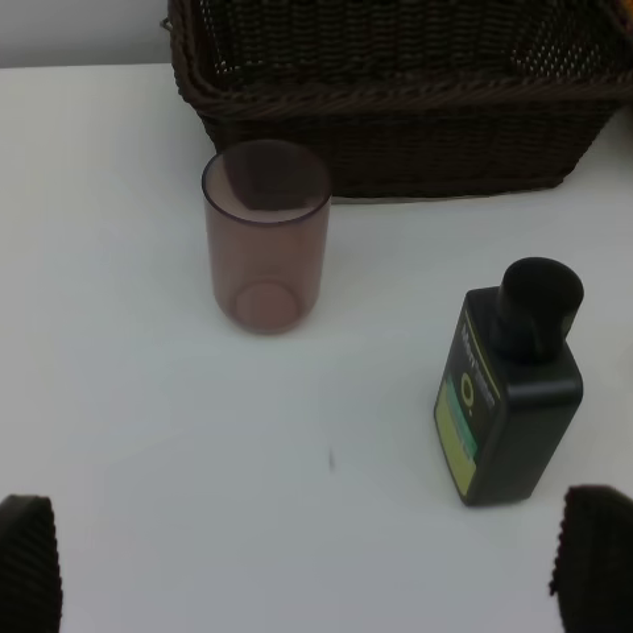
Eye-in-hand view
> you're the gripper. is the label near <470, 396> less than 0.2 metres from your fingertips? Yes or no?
no
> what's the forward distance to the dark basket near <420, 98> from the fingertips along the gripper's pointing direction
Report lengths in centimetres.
The approach-axis offset between the TCP and the dark basket near <420, 98> is 37.4 centimetres.
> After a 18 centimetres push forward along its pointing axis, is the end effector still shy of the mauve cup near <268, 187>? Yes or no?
yes
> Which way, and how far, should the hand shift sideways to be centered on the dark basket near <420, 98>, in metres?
The lateral move that lines the hand up with the dark basket near <420, 98> is 0.077 metres right.
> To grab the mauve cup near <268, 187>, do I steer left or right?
The side of the gripper that the mauve cup near <268, 187> is on is the left.
